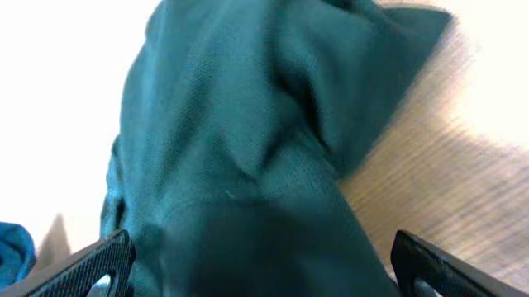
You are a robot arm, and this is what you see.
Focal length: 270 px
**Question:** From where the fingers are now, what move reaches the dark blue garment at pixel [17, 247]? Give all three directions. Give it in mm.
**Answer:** Left: 281 mm, then down: 163 mm, then forward: 151 mm

